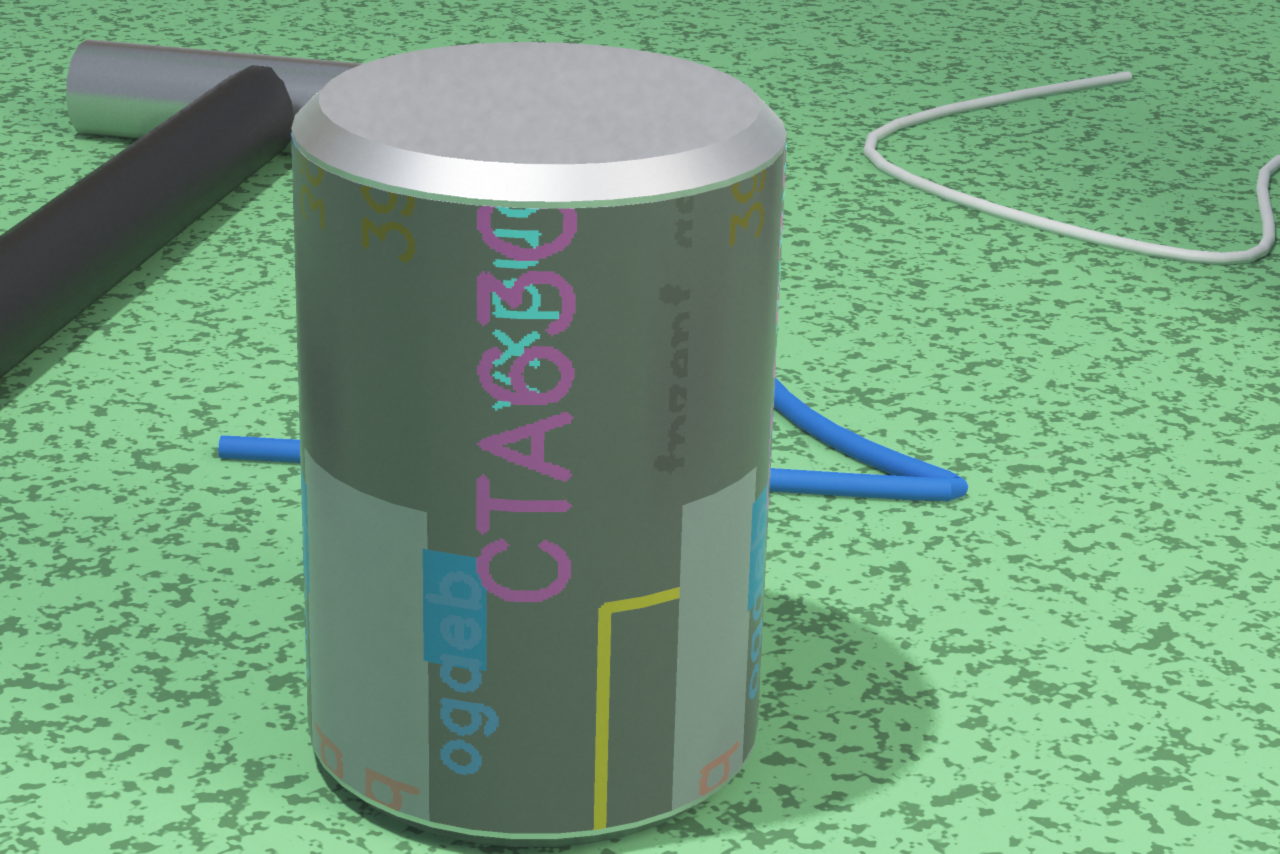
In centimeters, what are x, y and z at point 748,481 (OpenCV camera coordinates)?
(1.6, 0.8, 39.3)

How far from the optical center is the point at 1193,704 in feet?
1.466

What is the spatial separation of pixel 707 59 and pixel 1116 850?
0.469 m

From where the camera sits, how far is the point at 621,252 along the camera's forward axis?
14.15 inches

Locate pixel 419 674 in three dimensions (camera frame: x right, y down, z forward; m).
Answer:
(-0.033, 0.037, 0.387)

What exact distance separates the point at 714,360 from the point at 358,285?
0.172 feet

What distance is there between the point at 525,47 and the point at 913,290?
0.787 ft

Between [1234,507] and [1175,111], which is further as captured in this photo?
[1175,111]

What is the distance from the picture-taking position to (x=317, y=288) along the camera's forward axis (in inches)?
14.89

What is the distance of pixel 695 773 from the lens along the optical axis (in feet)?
1.319

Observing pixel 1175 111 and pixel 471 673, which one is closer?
pixel 471 673

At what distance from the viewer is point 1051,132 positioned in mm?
765

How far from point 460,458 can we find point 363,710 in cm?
5.0

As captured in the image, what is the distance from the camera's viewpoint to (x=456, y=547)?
1.235 feet

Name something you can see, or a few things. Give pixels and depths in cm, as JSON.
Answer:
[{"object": "hammer", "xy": [148, 173], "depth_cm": 63.0}]

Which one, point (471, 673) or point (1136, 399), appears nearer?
point (471, 673)

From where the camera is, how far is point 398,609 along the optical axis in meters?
0.385

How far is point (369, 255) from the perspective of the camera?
0.366 metres
